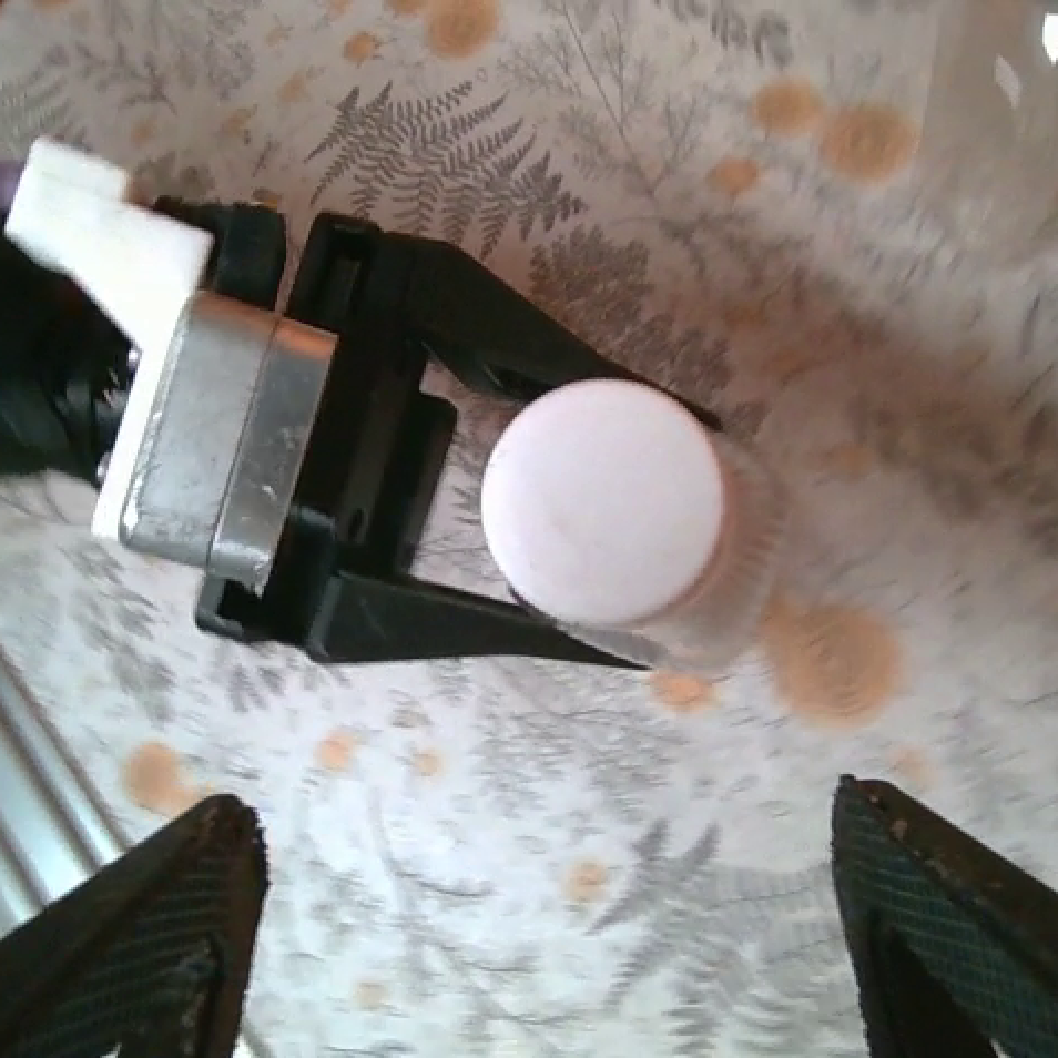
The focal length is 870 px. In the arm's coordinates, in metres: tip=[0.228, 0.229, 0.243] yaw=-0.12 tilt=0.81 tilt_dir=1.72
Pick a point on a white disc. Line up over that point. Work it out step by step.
White disc: at (604, 500)
Spot straight below the gripper: (719, 812)
Offset right in the image ≈ 0.003 m
Offset up in the image ≈ 0.048 m
Image right, in the arm's axes = (cos(yaw), sin(yaw)) = (cos(-0.12), sin(-0.12)) = (0.993, -0.120)
Image up, in the arm's axes = (-sin(yaw), cos(yaw)) = (0.120, 0.993)
Move = offset right · image right + offset up · image up = 0.003 · (0.993, -0.120) + 0.048 · (0.120, 0.993) = (0.009, 0.047) m
Goal = tip + move = (0.228, 0.229) + (0.009, 0.047) = (0.237, 0.276) m
Distance to move = √(0.009² + 0.047²) = 0.048 m
Lined up already (within 0.02 m)? 0.048 ≥ 0.02, so no
